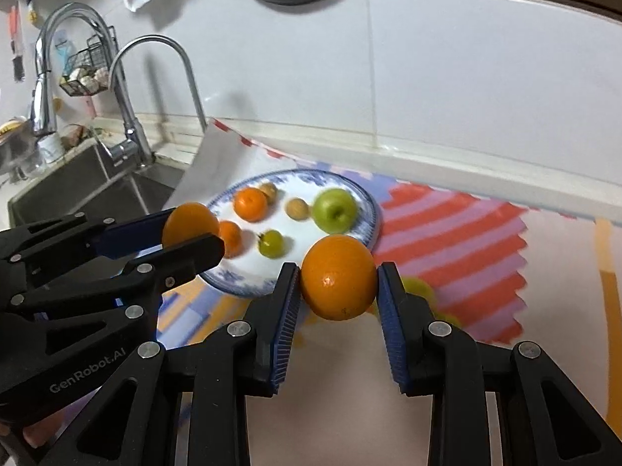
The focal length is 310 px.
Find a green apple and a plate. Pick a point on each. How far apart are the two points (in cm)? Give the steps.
Green apple: at (334, 210), depth ≈ 31.5 cm
Plate: at (249, 273), depth ≈ 29.4 cm
Gap across the image ≈ 10.7 cm
Depth gap = 31.5 - 29.4 = 2.1 cm
Straight-line distance = sqrt(gap across the image^2 + depth gap^2) = sqrt(10.7^2 + 2.1^2) = 10.9 cm
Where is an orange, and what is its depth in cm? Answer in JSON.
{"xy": [337, 271], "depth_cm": 10.6}
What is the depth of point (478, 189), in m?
0.351
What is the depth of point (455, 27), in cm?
27.5
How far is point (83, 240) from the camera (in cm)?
12.4
